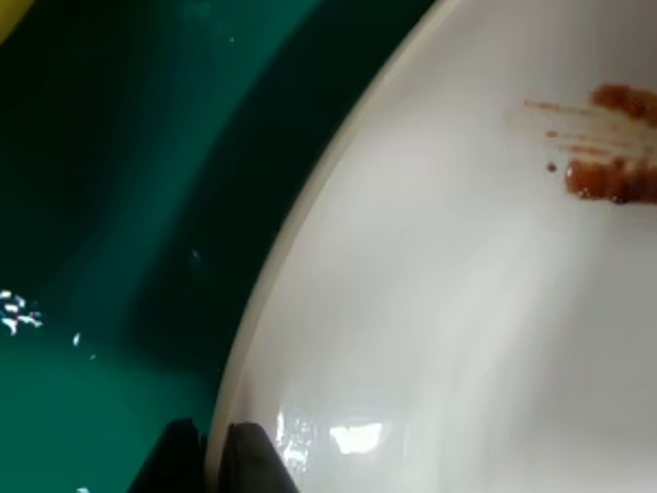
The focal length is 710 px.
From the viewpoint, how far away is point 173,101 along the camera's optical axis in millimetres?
86

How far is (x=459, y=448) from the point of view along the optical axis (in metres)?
0.120

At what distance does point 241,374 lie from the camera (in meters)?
0.099

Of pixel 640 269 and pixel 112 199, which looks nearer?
pixel 112 199

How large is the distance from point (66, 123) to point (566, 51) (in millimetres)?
66

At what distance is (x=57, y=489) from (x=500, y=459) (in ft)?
0.236

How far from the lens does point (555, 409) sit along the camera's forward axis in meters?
0.125

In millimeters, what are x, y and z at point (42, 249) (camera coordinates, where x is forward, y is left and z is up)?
(90, 38, -1)

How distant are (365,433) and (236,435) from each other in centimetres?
2.9

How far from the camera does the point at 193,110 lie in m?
0.088

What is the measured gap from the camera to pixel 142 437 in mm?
106

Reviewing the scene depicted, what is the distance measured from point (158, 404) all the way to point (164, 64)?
5.1 centimetres

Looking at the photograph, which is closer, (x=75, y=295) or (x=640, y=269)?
(x=75, y=295)

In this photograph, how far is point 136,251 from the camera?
93 mm

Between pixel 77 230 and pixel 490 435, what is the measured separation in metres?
0.074

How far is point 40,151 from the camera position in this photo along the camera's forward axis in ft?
0.277

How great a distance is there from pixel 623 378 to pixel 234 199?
7.4 centimetres

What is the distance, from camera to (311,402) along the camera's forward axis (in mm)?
105

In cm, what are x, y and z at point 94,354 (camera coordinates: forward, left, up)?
(9.8, 3.3, -1.5)

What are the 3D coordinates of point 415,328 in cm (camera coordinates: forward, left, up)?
(10.8, -1.2, -1.2)
